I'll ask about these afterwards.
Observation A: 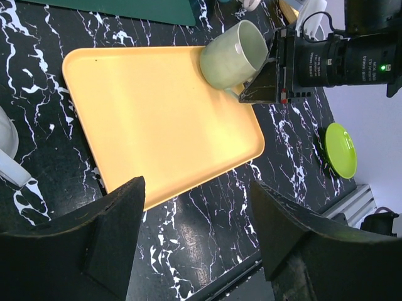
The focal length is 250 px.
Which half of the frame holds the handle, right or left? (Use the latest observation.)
left
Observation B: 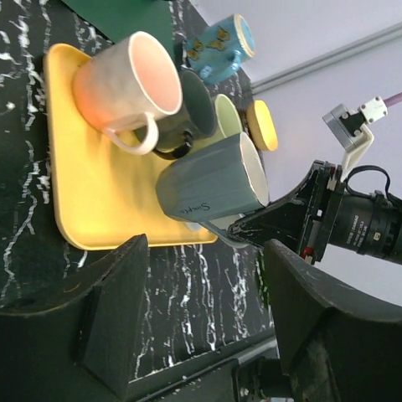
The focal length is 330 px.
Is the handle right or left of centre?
left
